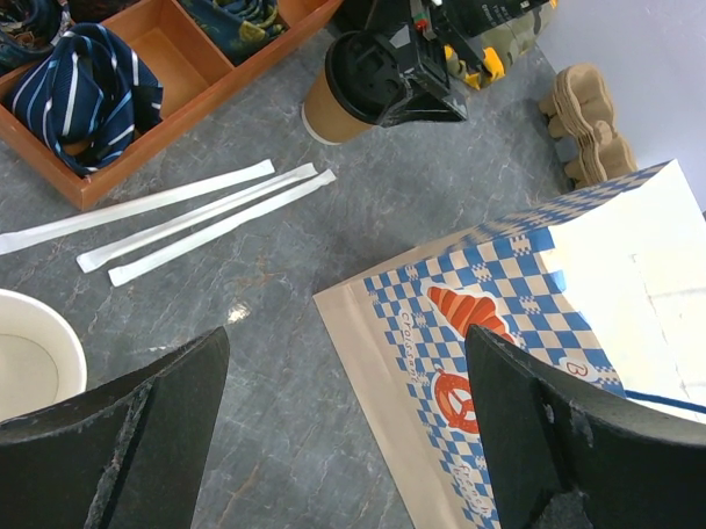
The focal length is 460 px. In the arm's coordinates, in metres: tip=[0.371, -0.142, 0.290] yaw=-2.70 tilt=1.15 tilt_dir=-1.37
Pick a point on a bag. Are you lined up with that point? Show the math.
Bag: pixel (595, 279)
Going straight down, the gripper lands at: (198, 363)
Offset right in the image ≈ 0.155 m
Offset up in the image ≈ 0.036 m
Image right, in the arm's axes = (cos(yaw), sin(yaw)) = (cos(-2.70), sin(-2.70)) = (-0.904, -0.427)
Image up, in the arm's axes = (-sin(yaw), cos(yaw)) = (0.427, -0.904)
Move = offset right × image right + offset up × image up = 0.155 × (-0.904, -0.427) + 0.036 × (0.427, -0.904) = (-0.125, -0.099) m
New position = tip + move = (0.371, -0.142) + (-0.125, -0.099) = (0.246, -0.241) m
Distance to move = √((-0.125)² + (-0.099)²) = 0.159 m
Lined up (within 0.02 m)? 0.159 ≥ 0.02, so no
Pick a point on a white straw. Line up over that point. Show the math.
White straw: pixel (9, 243)
Going straight down, the gripper lands at: (198, 363)
Offset right in the image ≈ -0.145 m
Offset up in the image ≈ 0.087 m
Image right, in the arm's axes = (cos(yaw), sin(yaw)) = (cos(-2.70), sin(-2.70)) = (-0.904, -0.427)
Image up, in the arm's axes = (-sin(yaw), cos(yaw)) = (0.427, -0.904)
Move = offset right × image right + offset up × image up = -0.145 × (-0.904, -0.427) + 0.087 × (0.427, -0.904) = (0.168, -0.017) m
New position = tip + move = (0.371, -0.142) + (0.168, -0.017) = (0.539, -0.159) m
Distance to move = √(0.168² + (-0.017)²) = 0.169 m
Lined up before moving (within 0.02 m)? 0.169 ≥ 0.02, so no
